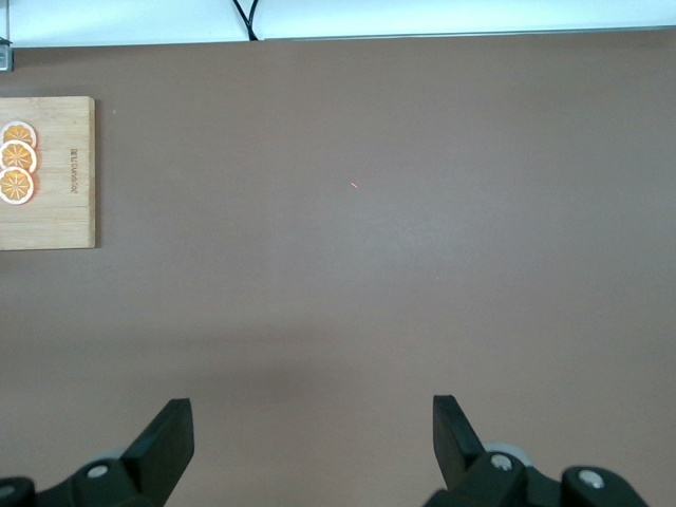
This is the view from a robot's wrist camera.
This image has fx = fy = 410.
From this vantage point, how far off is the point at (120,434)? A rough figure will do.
0.63 m.
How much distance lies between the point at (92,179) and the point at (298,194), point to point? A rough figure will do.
0.32 m.
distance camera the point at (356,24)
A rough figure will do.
0.65 m.
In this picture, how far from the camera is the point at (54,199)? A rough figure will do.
0.63 m.
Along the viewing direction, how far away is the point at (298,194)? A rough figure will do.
0.64 m.
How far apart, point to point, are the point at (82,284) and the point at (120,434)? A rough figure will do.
0.24 m.
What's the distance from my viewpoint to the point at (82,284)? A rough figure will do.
0.64 m.
